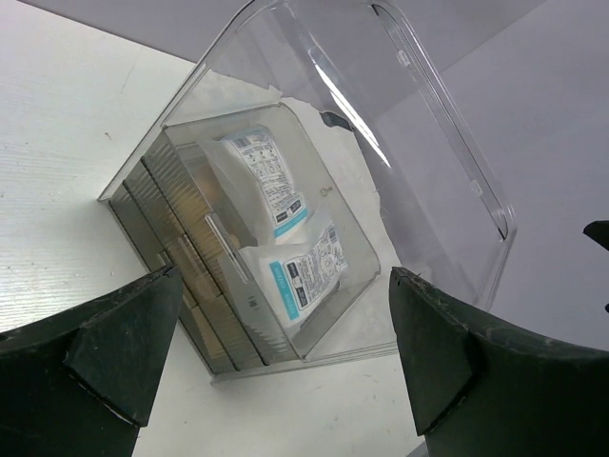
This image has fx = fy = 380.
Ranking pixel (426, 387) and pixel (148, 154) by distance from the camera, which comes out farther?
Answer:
Pixel (148, 154).
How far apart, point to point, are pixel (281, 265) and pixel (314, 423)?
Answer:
They're about 282mm apart.
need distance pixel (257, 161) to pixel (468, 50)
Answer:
Around 639mm, point to point.
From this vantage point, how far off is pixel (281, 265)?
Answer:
Pixel (281, 265) sits about 359mm away.
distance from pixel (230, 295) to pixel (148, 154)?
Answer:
About 151mm, straight-line.
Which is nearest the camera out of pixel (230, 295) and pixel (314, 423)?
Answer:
I'd say pixel (230, 295).
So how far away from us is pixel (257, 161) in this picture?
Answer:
The camera is 396mm from pixel (257, 161).
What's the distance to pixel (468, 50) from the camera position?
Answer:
Pixel (468, 50) sits about 782mm away.
